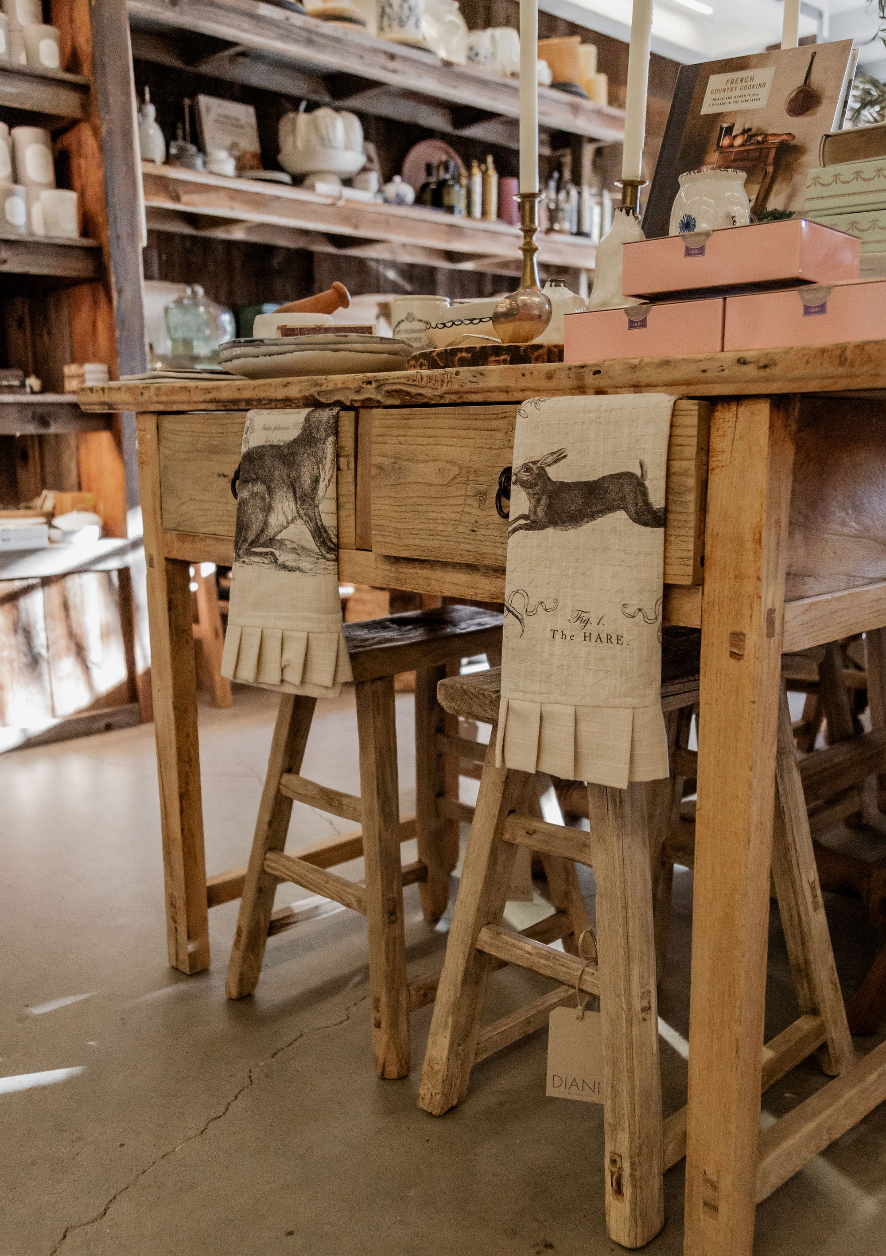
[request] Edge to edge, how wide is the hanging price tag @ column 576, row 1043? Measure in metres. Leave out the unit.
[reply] 0.08
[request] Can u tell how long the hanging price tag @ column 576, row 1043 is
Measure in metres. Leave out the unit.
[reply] 0.24
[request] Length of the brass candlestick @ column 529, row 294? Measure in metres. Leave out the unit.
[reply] 0.22
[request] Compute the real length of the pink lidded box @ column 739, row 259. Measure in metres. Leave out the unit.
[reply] 0.29
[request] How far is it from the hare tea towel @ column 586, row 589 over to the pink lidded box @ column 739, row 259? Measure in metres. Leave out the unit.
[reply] 0.44
